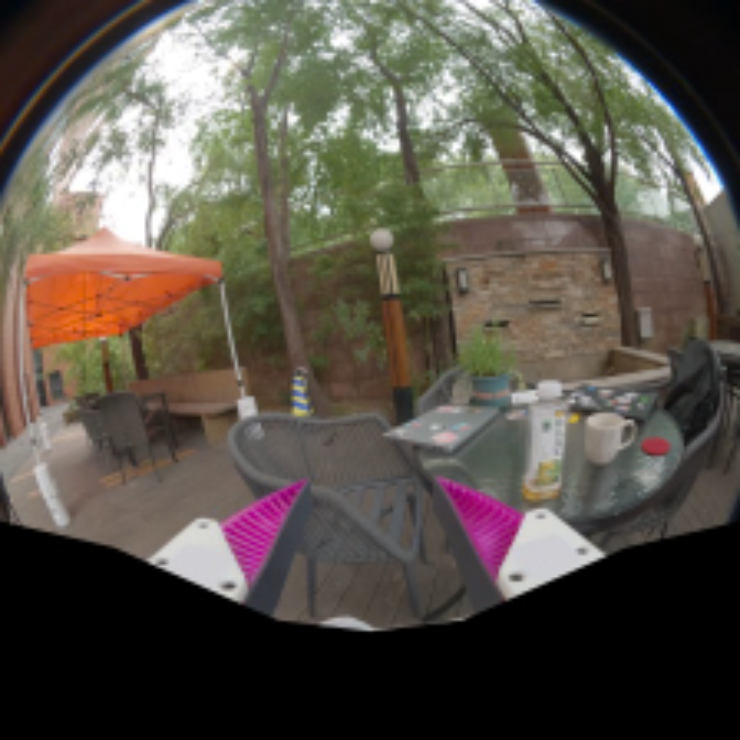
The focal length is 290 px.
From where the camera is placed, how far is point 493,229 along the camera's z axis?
3.141 metres

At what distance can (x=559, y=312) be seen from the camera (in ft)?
10.124

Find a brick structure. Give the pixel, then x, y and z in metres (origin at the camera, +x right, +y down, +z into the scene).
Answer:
[530,292], at (1.994, -0.958, 3.156)

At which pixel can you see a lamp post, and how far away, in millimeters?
(394, 315), 2719 millimeters

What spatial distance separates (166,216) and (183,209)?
397 millimetres

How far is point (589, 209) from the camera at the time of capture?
266.3 cm

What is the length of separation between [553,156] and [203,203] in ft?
17.374

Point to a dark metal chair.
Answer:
(332, 490)

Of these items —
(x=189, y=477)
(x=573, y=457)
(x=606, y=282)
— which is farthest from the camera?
(x=606, y=282)

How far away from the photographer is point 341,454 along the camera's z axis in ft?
3.662

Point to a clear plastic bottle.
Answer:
[546, 441]

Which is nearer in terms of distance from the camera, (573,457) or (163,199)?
(573,457)

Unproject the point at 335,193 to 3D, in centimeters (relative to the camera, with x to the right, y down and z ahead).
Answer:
(-46.1, -220.9, 314.1)

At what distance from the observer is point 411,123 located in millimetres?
3027

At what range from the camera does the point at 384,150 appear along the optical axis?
2.957m

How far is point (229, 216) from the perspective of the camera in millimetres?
3214

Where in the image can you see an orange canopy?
(117,289)

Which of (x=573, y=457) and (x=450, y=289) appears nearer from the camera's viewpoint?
(x=573, y=457)

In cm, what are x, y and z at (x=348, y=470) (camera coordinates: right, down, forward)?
(-9.4, 41.3, 111.3)

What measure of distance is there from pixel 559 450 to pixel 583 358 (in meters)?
3.699

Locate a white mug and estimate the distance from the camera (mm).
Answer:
[606, 434], 387 mm

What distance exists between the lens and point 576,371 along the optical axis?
10.264ft

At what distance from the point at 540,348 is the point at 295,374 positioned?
10.044ft
